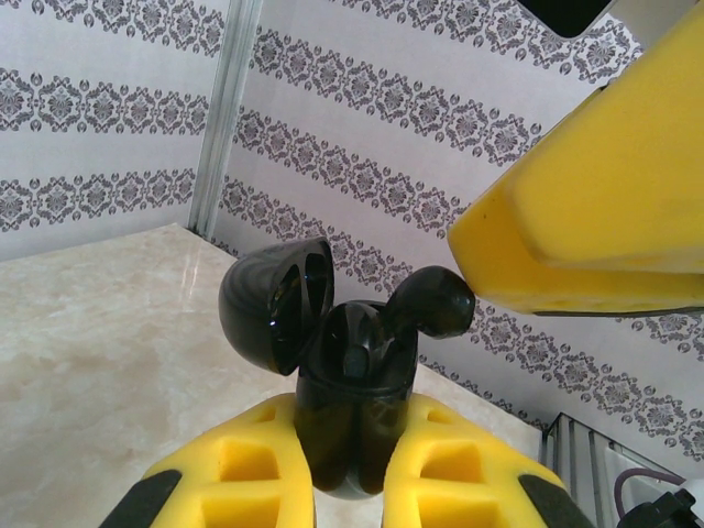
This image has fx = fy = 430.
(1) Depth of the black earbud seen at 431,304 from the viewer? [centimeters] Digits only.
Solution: 8.5
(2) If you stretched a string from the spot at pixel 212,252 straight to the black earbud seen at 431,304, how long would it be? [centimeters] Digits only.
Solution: 72.5
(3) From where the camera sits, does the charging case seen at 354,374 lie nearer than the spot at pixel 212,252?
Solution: yes
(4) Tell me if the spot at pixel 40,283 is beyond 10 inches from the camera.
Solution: yes
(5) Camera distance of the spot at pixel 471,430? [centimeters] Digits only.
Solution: 7.4
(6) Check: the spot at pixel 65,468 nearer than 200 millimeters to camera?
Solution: no
